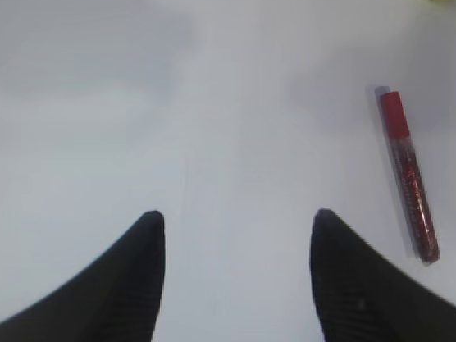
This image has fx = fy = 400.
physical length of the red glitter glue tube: 4.9in
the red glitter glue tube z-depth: 11.2in
